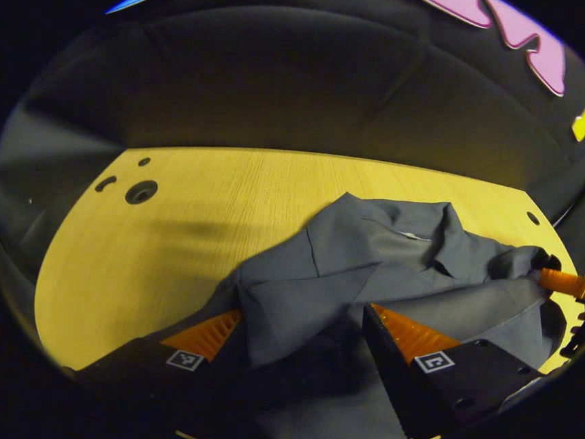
I'd like to know the distance between the wooden table at (x=184, y=236) and the grey collared garment at (x=368, y=257). Give it in cm. A rough figure will do. Answer in JSON. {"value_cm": 20}
Would you say the wooden table at (x=184, y=236) sits under 50 cm away from the camera? Answer in JSON. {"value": true}
Where along the depth axis is the grey collared garment at (x=368, y=257), counting from the camera (cm)? A rough figure will do. Answer in JSON. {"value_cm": 20}
I need to know if the spot at pixel (x=329, y=84) is closer than 50 cm to the camera. Answer in JSON. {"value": true}
what is distance of the spot at pixel (x=215, y=253) to the camera
Give it in cm. A rough figure will do. Answer in JSON. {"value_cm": 21}
